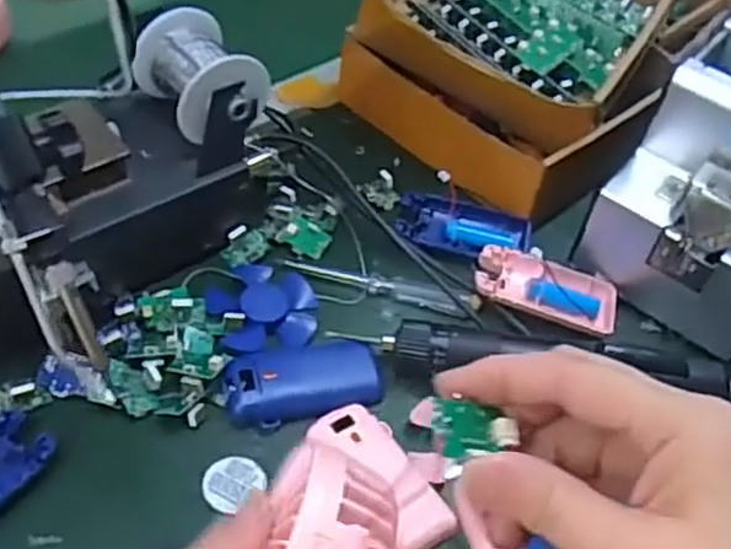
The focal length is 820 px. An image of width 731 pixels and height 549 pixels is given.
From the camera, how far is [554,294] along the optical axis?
1.785 feet

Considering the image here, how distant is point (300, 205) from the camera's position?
0.585 m

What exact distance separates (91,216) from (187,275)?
8.8cm

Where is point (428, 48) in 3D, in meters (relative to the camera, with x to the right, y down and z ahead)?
(0.047, -0.168, 0.601)

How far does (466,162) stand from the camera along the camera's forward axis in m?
0.598

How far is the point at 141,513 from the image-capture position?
450 millimetres

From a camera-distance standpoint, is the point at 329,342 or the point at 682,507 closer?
the point at 682,507

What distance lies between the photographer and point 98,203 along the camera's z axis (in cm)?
48.2

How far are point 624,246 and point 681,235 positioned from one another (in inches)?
2.39

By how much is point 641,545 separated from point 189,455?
28.9cm

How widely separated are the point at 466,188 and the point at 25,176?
0.333 m

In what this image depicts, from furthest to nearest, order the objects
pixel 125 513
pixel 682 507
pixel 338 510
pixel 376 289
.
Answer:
1. pixel 376 289
2. pixel 125 513
3. pixel 338 510
4. pixel 682 507

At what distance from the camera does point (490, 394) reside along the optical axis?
0.906ft

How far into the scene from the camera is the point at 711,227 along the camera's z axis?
1.657ft

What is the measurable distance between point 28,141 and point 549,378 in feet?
0.821

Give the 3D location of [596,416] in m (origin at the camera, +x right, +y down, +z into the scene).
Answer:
(0.072, 0.044, 0.258)

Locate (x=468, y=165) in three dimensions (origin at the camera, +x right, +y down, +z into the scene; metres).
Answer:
(0.076, -0.080, 0.597)

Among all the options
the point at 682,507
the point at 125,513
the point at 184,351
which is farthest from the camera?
the point at 184,351

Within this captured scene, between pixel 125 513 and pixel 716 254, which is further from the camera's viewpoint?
pixel 716 254

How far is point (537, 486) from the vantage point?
25.7 centimetres

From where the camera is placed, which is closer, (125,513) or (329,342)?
(125,513)

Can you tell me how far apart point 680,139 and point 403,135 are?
209mm

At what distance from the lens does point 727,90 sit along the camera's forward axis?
1.640 feet
